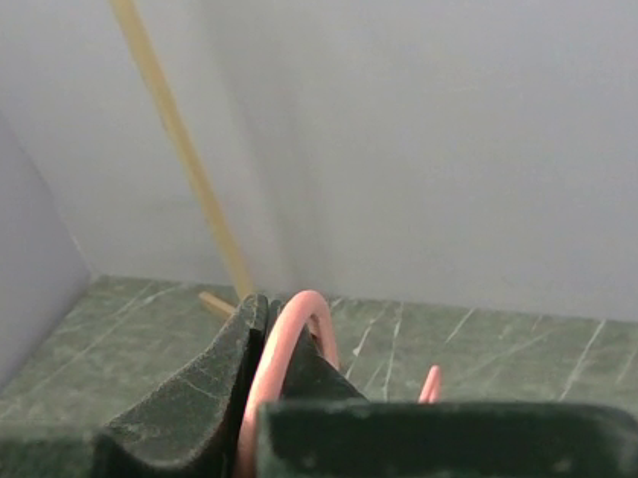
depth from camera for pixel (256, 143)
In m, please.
Somewhere near 0.808 m.
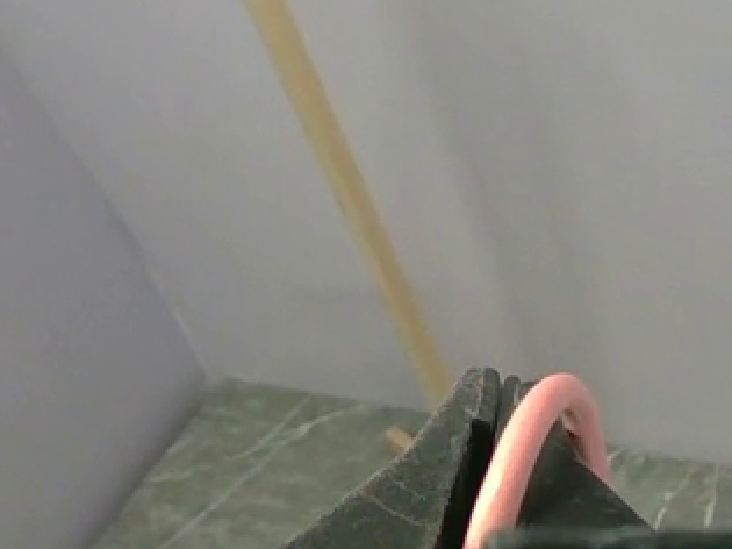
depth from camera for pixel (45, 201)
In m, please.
Somewhere near 0.942 m.
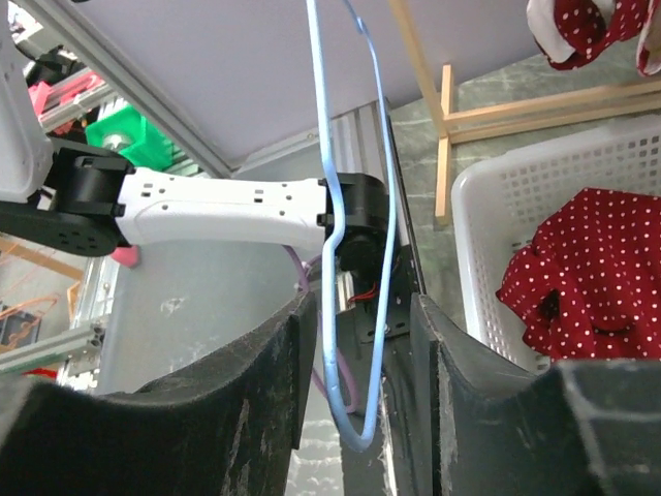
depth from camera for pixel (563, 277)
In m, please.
Somewhere near 0.350 m.
